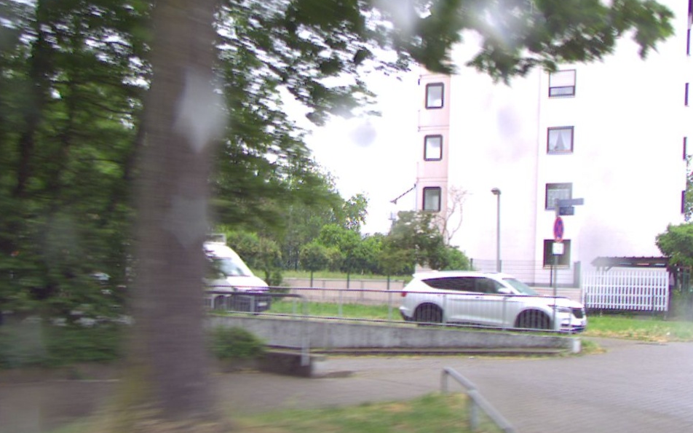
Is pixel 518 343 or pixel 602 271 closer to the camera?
pixel 518 343

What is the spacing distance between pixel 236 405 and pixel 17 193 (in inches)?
198

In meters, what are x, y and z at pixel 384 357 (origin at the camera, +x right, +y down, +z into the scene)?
(0.85, 3.10, 16.41)

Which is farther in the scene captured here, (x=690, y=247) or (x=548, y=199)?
(x=548, y=199)

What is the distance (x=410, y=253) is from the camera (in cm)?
3057

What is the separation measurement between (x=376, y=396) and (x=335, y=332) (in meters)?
10.3

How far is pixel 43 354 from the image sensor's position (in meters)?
8.69

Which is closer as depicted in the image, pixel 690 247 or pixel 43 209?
pixel 43 209

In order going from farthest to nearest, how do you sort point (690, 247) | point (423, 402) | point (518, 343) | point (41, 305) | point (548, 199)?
point (548, 199) > point (690, 247) > point (518, 343) > point (41, 305) > point (423, 402)

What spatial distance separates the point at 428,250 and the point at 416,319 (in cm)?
1188

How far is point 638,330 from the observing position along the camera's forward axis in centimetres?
2297

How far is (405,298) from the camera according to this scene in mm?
20486

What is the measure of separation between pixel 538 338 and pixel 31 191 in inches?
462

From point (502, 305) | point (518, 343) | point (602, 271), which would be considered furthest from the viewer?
point (602, 271)

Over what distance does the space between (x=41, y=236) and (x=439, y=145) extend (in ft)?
107

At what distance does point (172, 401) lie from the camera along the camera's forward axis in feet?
25.9

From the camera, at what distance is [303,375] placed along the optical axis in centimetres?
1075

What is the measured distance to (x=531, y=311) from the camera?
18.9 meters

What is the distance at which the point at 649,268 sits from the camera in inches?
1267

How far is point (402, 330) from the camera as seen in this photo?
18.5m

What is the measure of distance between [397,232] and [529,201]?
36.8 feet

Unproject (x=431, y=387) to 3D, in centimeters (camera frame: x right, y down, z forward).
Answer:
(118, 231, 1016)

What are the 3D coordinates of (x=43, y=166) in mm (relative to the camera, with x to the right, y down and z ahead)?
(-4441, -719, 10294)
